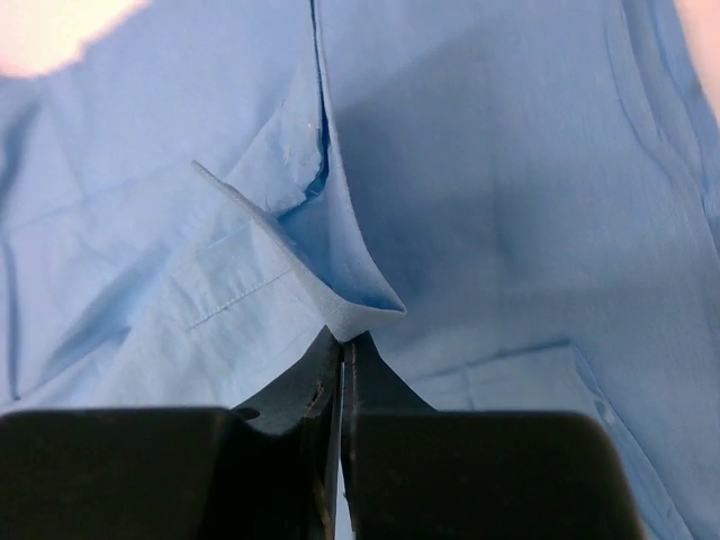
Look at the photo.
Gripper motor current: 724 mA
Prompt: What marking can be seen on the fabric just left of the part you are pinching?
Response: There is a short, straight line of stitching on it.

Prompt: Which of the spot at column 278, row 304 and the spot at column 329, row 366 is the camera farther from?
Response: spot at column 278, row 304

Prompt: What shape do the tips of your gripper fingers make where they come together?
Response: They taper inward to a narrow point.

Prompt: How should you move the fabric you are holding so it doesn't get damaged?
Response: Keep a firm grip on the pinched edge and lift slowly, without yanking, so the cloth doesn't slip or tear.

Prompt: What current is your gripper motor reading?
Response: 724 mA

